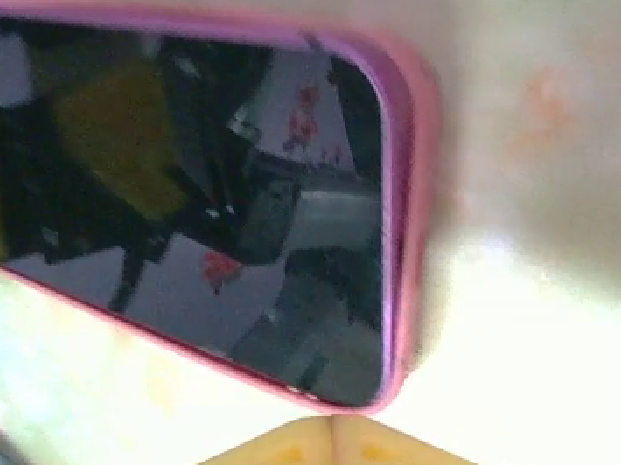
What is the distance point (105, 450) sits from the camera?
0.660ft

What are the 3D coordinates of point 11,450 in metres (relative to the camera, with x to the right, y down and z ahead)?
(-0.100, 0.072, 0.233)

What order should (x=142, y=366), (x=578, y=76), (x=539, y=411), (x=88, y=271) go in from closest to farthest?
(x=578, y=76) < (x=539, y=411) < (x=88, y=271) < (x=142, y=366)

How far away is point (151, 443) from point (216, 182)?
95mm

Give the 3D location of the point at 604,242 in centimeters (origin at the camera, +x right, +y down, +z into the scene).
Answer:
(4.6, 0.1, 10.6)

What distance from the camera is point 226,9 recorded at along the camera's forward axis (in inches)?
5.20

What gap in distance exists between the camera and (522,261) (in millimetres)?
115

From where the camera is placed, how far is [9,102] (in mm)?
151

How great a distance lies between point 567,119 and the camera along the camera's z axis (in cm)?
10.3

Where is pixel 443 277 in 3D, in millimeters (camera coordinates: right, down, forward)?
(24, 8, 124)

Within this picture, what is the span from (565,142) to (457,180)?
20 millimetres

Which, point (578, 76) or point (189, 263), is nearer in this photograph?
point (578, 76)

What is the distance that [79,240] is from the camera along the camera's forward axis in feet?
0.51

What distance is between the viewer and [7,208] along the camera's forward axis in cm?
16.7

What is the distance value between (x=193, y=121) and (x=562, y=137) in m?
0.06

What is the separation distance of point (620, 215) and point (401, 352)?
4.3 centimetres

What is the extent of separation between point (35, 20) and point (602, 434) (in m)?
0.13

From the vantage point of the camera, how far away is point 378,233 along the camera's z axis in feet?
0.35

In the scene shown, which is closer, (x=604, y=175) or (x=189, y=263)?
(x=604, y=175)

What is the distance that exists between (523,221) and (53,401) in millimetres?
158

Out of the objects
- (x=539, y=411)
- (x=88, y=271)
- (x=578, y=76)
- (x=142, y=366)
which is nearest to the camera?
(x=578, y=76)

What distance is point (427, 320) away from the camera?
0.13 meters

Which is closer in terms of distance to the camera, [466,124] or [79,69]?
[466,124]
